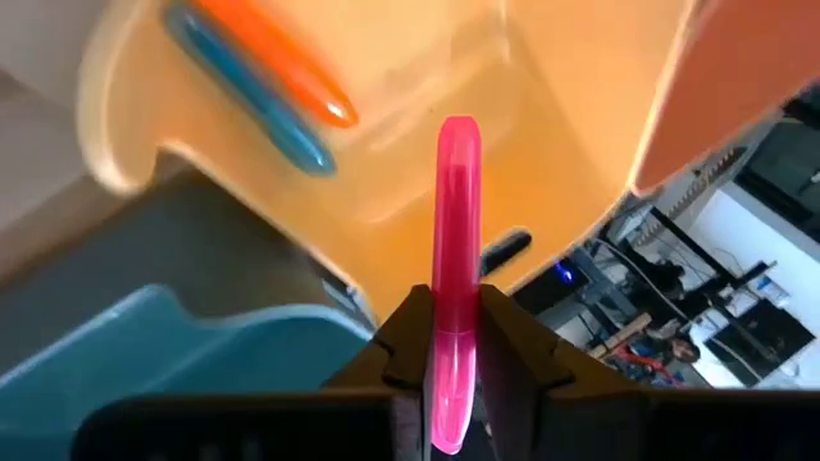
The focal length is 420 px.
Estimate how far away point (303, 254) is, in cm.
16.0
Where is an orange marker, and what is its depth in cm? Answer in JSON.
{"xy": [262, 51], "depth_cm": 13.7}
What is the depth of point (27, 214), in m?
0.145
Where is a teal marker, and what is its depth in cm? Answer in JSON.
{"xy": [269, 122], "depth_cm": 15.8}
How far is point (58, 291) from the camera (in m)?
0.146
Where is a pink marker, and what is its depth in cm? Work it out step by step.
Pixel: (455, 218)
Endpoints: (432, 284), (478, 286)
Apparent span = √((478 − 432)² + (286 − 284)²) = 46 px
Real span ≈ 1.1 cm
Distance = focal length × real span ÷ apparent span = 420 × 1.1 ÷ 46 = 10.0 cm
